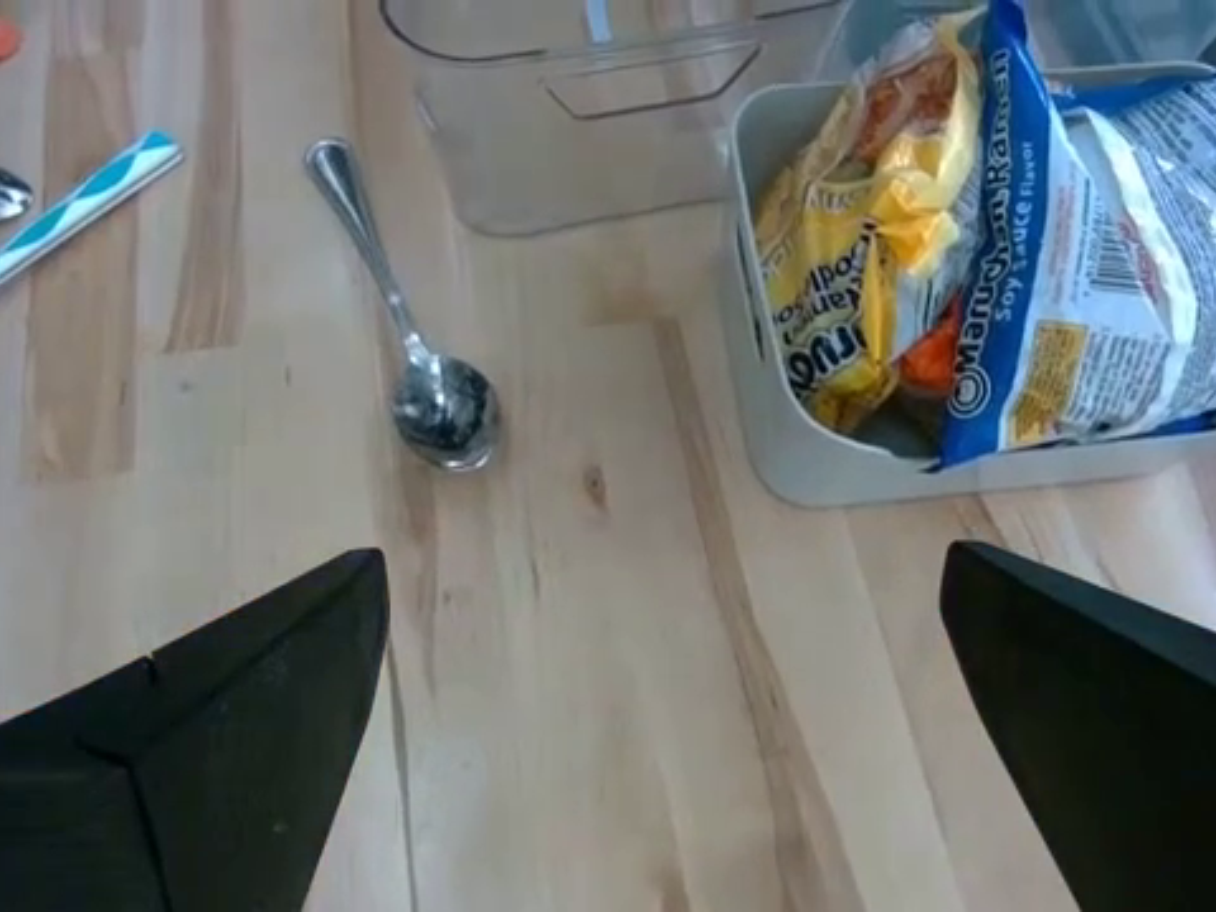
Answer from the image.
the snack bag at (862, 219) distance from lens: 24.8 cm
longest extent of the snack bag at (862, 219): 10.2 cm
